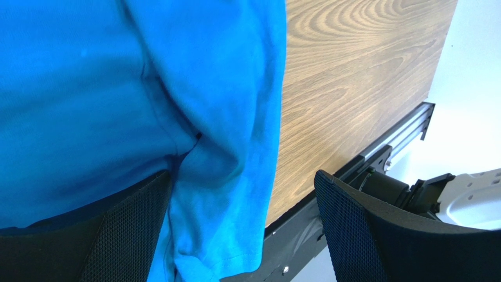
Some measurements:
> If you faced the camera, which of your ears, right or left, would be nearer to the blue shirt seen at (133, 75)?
right
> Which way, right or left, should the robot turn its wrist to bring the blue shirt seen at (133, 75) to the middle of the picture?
left
